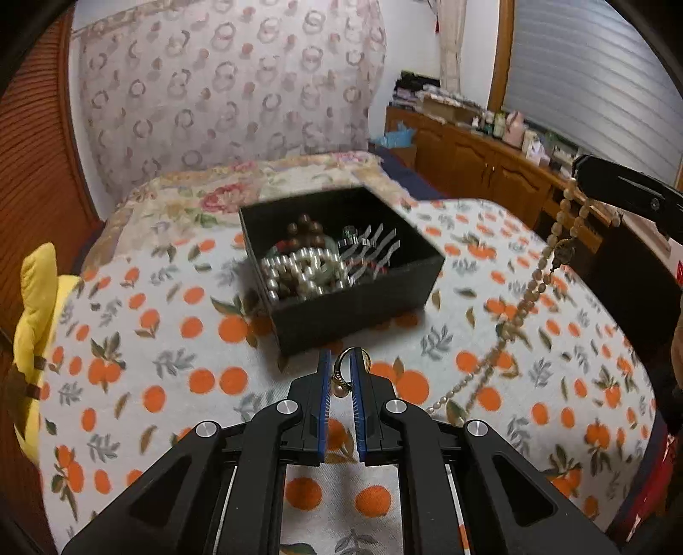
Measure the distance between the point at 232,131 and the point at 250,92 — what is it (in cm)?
32.3

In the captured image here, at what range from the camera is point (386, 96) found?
1.76 metres

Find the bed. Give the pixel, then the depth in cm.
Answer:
(170, 342), 17.6 cm

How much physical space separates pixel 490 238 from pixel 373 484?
329mm

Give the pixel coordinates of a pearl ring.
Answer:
[347,369]

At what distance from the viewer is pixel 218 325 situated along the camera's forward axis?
0.635 ft

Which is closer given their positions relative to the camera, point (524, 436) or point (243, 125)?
point (524, 436)

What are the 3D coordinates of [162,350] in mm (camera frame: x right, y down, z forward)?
(-142, 48, 170)

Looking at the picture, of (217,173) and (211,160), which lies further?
(211,160)

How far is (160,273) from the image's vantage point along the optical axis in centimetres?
22.8

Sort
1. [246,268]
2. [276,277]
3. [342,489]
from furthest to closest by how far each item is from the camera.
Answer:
[246,268]
[276,277]
[342,489]

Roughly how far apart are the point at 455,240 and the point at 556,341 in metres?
0.17

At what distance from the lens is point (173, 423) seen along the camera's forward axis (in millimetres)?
133

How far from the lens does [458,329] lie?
0.21 m

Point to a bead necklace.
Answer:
[525,299]

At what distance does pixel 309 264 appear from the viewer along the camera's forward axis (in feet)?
0.67

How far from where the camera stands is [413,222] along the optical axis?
322mm

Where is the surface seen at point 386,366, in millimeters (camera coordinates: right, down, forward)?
(32, 55, 181)

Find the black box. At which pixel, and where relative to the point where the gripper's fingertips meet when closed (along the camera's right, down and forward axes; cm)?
[341, 264], offset (0.0, -5.6, 8.0)

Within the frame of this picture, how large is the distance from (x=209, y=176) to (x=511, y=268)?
4.180 feet

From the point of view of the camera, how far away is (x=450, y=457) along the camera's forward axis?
64 mm
